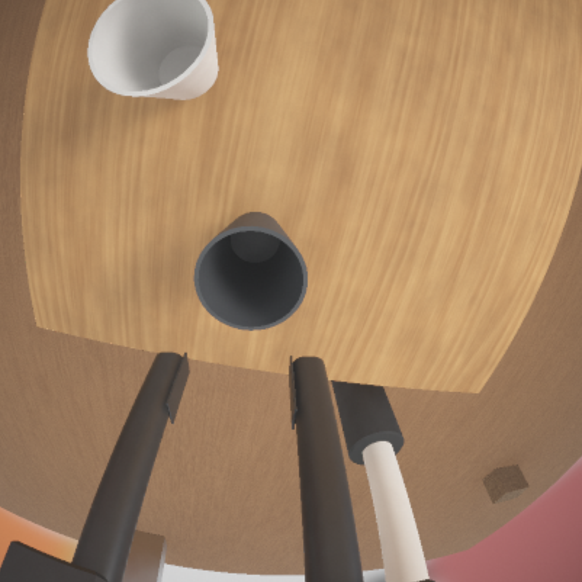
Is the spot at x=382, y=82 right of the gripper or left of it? The spot at x=382, y=82? right.
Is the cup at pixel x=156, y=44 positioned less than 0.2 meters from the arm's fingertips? no
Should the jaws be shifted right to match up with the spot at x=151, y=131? no
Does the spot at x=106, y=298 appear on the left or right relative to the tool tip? Left, no doubt.
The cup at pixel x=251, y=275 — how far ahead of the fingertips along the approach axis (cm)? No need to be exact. It's 17 centimeters.
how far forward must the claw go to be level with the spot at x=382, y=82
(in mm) Close to 200 millimeters.
